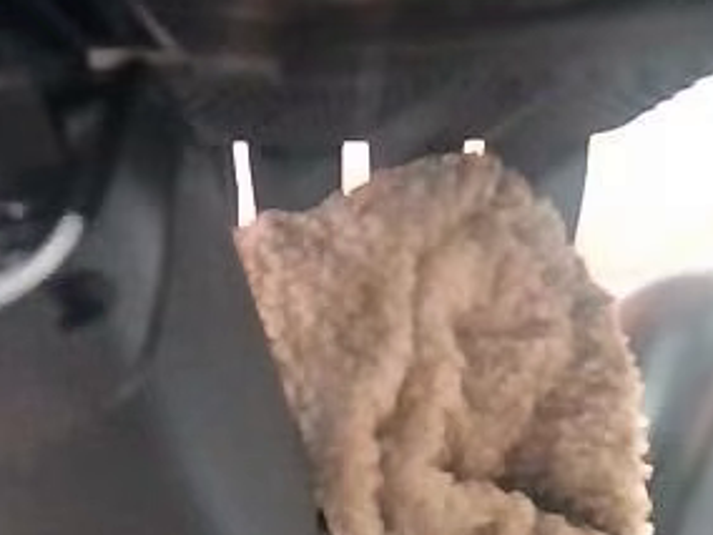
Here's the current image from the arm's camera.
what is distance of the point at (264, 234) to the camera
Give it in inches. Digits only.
3.3
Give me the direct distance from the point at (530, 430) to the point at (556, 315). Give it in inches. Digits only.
0.5
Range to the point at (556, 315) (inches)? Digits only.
3.3
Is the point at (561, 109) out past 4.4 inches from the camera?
No.
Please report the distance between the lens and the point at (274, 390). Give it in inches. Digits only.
2.7
